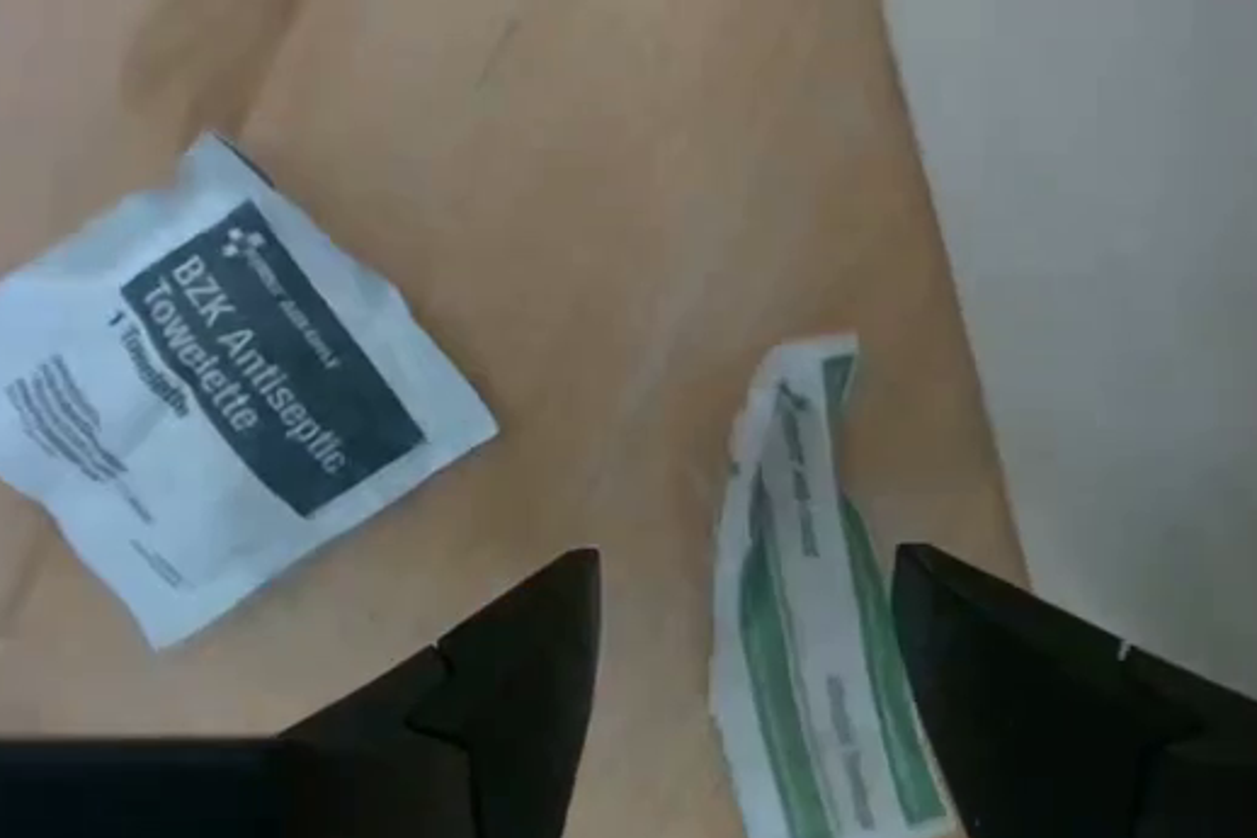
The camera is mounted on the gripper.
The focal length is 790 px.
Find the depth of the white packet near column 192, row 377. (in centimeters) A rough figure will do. 10 centimeters.
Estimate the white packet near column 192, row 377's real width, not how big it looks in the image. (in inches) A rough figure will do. 2 inches.
